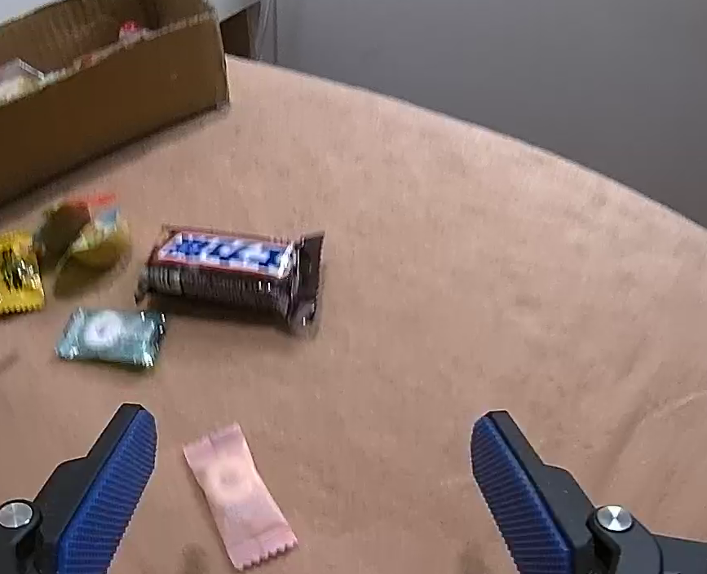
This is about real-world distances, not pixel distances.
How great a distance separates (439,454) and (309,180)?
152 mm

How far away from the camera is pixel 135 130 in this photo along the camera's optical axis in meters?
0.271

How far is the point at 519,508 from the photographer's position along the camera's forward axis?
0.283 feet

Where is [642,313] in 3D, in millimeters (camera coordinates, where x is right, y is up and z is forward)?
(135, -12, 207)

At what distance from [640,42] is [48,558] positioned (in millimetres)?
707

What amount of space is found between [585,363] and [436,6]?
23.83 inches

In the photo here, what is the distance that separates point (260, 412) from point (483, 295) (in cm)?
10.4

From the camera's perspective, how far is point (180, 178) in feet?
0.840

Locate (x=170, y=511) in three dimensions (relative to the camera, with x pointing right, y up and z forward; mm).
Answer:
(-61, -77, 151)

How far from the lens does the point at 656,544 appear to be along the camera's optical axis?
6.5 centimetres

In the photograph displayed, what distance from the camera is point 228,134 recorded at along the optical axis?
28.0 centimetres

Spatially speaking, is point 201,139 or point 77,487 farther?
point 201,139

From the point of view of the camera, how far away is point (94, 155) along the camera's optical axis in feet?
0.867

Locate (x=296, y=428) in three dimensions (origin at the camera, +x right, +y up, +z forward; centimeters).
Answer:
(-2.0, -5.0, 17.3)

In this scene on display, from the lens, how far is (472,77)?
67.9 cm

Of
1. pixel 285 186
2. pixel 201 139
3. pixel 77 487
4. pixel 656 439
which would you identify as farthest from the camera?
pixel 201 139

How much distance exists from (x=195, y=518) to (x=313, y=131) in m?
0.215

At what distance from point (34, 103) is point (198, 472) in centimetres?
20.5

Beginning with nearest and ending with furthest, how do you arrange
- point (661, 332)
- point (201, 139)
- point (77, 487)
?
point (77, 487) < point (661, 332) < point (201, 139)

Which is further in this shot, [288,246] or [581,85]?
[581,85]

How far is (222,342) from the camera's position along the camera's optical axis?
19.4 centimetres

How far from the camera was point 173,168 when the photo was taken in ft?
0.857

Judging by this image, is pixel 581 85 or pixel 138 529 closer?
pixel 138 529
